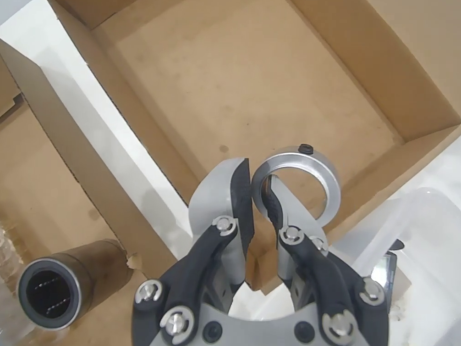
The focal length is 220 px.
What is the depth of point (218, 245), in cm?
8.9
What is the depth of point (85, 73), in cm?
22.6
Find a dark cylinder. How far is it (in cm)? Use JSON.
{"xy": [59, 287], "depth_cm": 15.5}
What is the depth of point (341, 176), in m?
0.225
